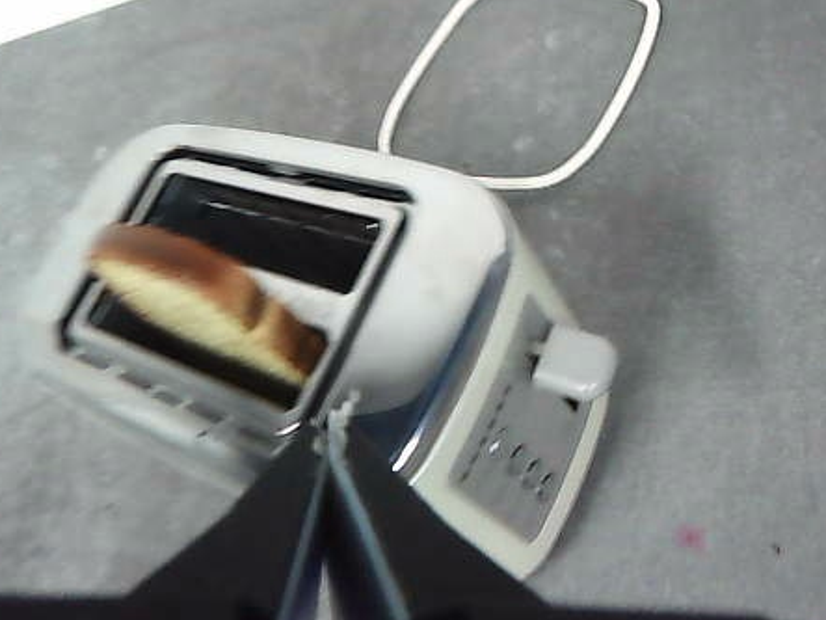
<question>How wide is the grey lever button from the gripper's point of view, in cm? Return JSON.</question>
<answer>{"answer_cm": 2.9}</answer>
